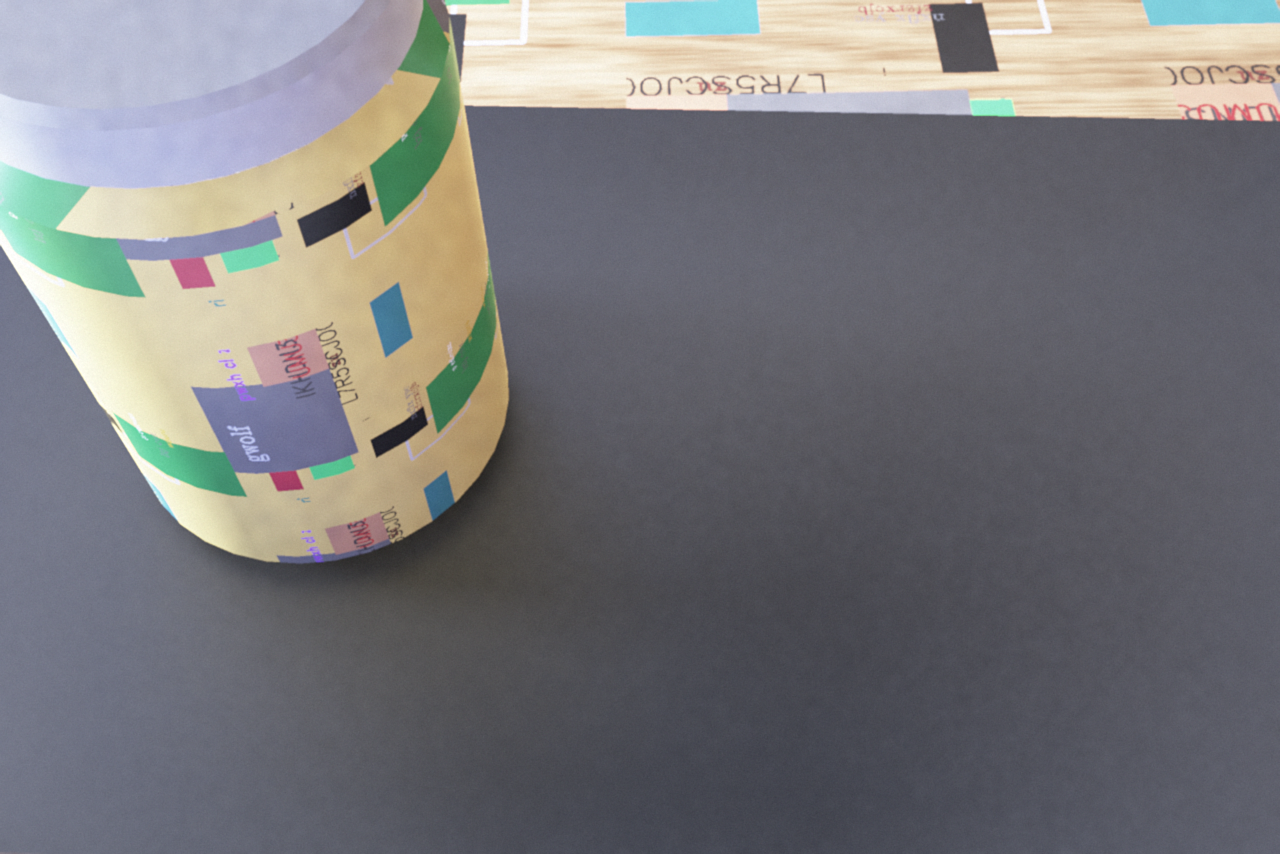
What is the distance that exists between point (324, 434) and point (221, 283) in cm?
4.5

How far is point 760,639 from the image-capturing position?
0.884 ft

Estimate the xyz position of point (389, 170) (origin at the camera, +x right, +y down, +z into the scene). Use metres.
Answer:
(-0.039, -0.039, 0.203)

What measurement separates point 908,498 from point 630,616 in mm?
67

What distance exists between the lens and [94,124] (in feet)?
0.58

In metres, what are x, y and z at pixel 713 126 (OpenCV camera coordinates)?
(0.020, -0.080, 0.352)

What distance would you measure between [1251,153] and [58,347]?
11.96 inches

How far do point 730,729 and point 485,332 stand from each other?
0.09 metres

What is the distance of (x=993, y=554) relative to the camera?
28.0cm

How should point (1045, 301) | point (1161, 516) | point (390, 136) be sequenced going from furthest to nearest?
point (1045, 301) > point (1161, 516) > point (390, 136)

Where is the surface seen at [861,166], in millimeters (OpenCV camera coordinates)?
(58, -68, 343)

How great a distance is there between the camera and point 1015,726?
0.26 m

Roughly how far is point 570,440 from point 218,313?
4.18 inches

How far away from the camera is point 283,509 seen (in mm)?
256

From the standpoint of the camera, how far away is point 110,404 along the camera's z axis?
241mm

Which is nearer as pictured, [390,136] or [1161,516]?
[390,136]

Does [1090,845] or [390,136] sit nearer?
[390,136]

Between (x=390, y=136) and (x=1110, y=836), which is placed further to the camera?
(x=1110, y=836)

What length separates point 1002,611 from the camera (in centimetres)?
27.2

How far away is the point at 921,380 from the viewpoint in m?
0.30

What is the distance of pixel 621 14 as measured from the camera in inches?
32.05

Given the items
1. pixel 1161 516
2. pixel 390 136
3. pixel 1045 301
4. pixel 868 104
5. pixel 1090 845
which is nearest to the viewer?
pixel 390 136

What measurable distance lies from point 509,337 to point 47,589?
0.376 feet
